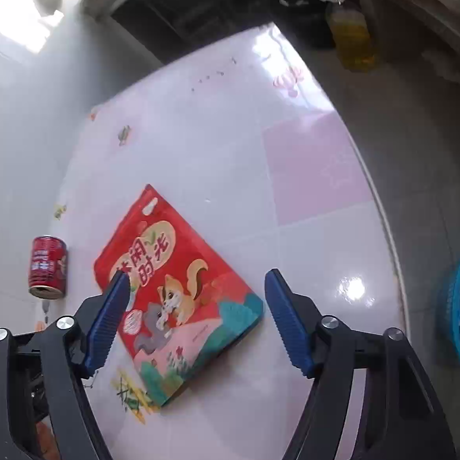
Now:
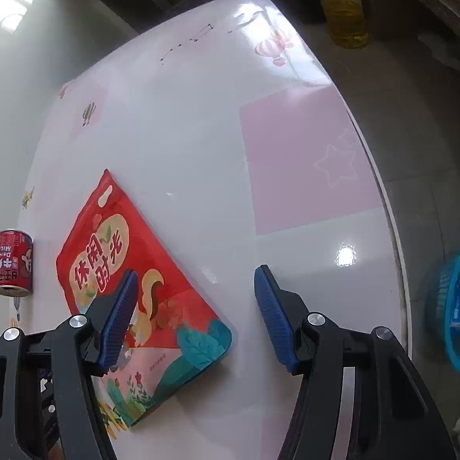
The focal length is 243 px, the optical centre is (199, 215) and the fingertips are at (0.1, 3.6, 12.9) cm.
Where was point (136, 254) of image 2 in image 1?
[183, 249]
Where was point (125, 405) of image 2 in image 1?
[161, 382]
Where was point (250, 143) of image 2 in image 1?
[271, 162]
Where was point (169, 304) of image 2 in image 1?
[212, 284]
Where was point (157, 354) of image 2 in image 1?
[200, 326]
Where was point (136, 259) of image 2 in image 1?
[183, 254]
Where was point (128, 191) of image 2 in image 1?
[170, 201]
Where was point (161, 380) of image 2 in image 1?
[203, 347]
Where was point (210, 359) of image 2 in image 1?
[246, 325]
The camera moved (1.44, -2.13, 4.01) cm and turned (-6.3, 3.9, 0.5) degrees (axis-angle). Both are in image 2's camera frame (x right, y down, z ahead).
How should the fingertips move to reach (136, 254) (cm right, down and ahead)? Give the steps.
Match in image 1: (183, 249)
Lens distortion: small
With the camera's turn undone = (183, 249) rotated by (6.3, -3.9, -0.5) degrees = (167, 222)
Disparity in y = 222 - 254 = -32 px
Pixels from centre = 222 - 215 = 7 px
Depth = (focal length * move down - pixels from centre * move ahead) / disparity = (243 * (-2.13) - 7 * 4.01) / (-32) = (-517.59 - 28.07) / (-32) = -545.66 / (-32) = 17.1 cm
Right of the camera: about -4.5 cm
Down from the camera: about 2.9 cm
Offset = (right, down, depth) - fingertips = (-4.5, 2.9, 17.1) - (0.1, 3.6, 12.9) = (-4.6, -0.7, 4.2) cm
Between the fingers? no
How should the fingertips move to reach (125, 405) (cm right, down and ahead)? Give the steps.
Match in image 1: (161, 382)
Lens distortion: too large to triangulate
Depth: about 12.5 cm
Right of the camera: about -5.2 cm
Down from the camera: about 13.3 cm
Offset = (right, down, depth) - fingertips = (-5.2, 13.3, 12.5) - (0.1, 3.6, 12.9) = (-5.3, 9.7, -0.4) cm
Between the fingers? no
